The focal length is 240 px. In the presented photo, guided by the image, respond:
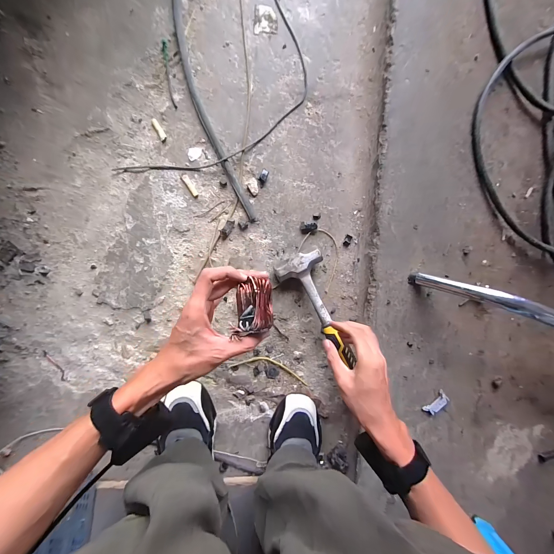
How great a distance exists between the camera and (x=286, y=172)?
47.1cm

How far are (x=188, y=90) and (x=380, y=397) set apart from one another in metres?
0.59

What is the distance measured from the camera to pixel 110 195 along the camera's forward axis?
0.44 metres

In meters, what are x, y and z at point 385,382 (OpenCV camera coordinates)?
(0.155, 0.150, 0.349)

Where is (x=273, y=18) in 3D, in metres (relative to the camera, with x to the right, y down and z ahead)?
(-0.007, -0.473, 0.448)

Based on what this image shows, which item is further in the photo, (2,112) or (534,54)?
(534,54)

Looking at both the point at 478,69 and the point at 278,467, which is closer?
the point at 278,467

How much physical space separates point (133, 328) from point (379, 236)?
0.49 metres

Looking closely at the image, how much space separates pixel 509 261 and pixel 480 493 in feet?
1.66

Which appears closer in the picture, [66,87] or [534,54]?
[66,87]

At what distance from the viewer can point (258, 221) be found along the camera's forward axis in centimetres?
47.2

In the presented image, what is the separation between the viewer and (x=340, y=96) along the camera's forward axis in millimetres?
478

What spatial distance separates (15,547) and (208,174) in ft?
1.64

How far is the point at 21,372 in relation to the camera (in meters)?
0.44

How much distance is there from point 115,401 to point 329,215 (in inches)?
17.28

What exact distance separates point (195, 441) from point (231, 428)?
0.09m

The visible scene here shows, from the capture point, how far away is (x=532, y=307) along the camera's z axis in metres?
0.36

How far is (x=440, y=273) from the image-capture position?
0.48 m

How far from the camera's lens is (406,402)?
0.49 m

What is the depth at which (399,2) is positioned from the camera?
427 mm

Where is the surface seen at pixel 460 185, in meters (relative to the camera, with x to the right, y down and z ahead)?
(0.350, -0.173, 0.466)
